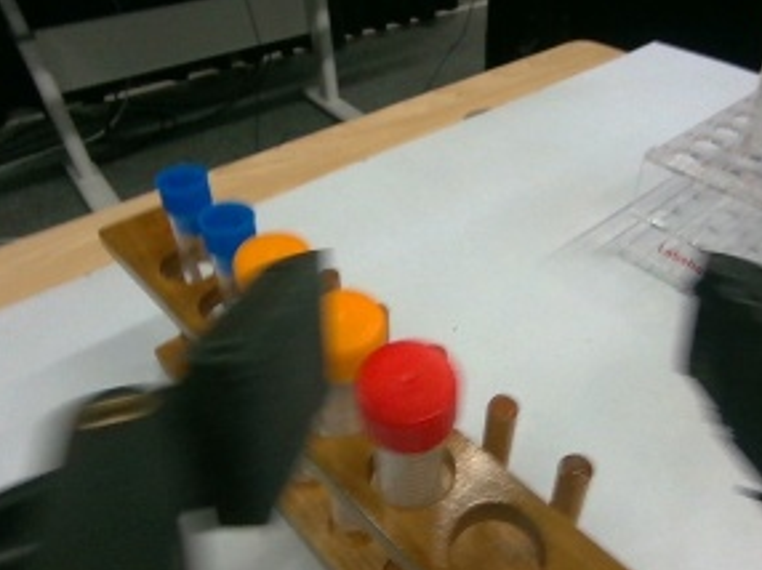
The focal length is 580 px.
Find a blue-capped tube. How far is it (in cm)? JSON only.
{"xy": [182, 179], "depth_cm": 19.0}
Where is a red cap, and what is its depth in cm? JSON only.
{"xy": [406, 387], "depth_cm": 11.7}
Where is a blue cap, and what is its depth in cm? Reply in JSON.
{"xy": [225, 222], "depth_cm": 17.4}
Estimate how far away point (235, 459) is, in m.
0.067
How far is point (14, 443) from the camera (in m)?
0.251
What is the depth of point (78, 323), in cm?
30.5
